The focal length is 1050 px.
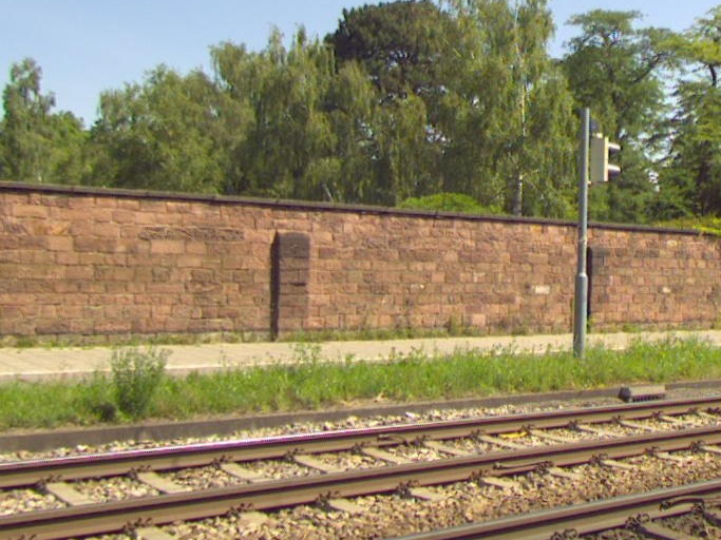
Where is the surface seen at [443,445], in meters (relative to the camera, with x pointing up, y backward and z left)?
(-1.44, -8.87, -0.72)

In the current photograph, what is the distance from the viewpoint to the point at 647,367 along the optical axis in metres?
12.5

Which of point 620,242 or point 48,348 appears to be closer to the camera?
point 48,348

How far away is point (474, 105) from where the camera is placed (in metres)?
44.1

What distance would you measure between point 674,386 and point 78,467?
753cm

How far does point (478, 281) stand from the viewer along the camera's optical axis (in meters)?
18.4

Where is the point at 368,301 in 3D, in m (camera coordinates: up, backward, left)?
(-0.49, -17.08, -0.16)

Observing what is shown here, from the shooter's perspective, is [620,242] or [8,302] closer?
[8,302]

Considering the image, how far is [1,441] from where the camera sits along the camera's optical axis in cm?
794

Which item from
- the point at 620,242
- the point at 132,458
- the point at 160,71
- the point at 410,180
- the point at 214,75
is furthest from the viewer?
the point at 214,75

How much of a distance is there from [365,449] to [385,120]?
121 ft

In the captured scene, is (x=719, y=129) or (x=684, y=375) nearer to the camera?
(x=684, y=375)

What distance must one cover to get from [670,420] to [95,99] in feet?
209

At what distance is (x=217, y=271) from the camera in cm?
1552

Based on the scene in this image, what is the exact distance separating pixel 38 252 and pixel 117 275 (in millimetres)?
1084

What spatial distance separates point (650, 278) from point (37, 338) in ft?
40.5

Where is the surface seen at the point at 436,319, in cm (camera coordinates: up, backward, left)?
(-82, -1786, -132)

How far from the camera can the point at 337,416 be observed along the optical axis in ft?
31.5

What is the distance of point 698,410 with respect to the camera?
11.2 meters

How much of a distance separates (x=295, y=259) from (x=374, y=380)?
19.5ft

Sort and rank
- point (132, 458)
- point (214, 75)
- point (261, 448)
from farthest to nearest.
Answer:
point (214, 75)
point (261, 448)
point (132, 458)

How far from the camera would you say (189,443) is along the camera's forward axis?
8.61 metres

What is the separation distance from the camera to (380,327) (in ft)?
56.3
